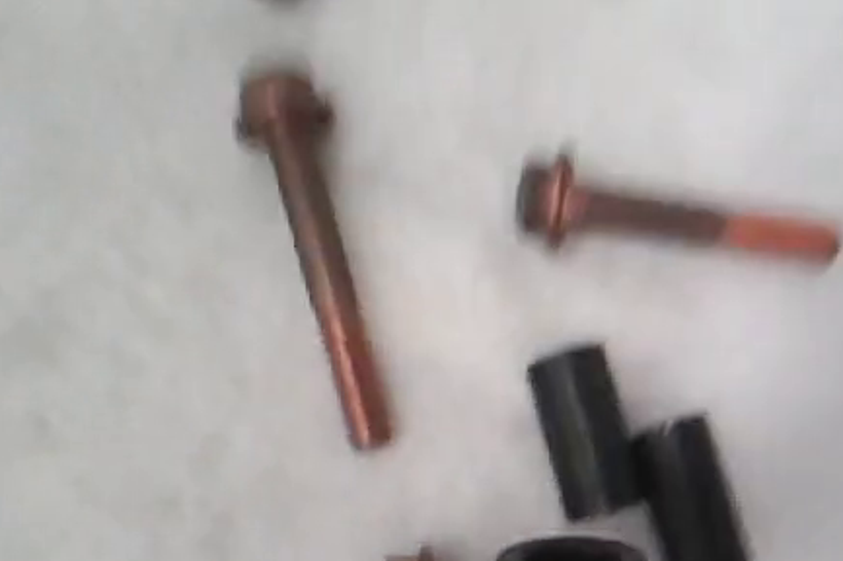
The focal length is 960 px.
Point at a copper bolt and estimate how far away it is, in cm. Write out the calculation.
Position in the image: (283, 115)
Endpoints: (266, 71), (384, 393)
Size in pixels = √((384 - 266)² + (393 - 71)²) = 343 px
True size ≈ 6.2 cm
Depth = focal length · true size / size in pixels = 960 · 6.2 / 343 = 17.4 cm
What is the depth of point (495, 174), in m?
0.192
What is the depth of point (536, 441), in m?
0.193
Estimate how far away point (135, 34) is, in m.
0.181
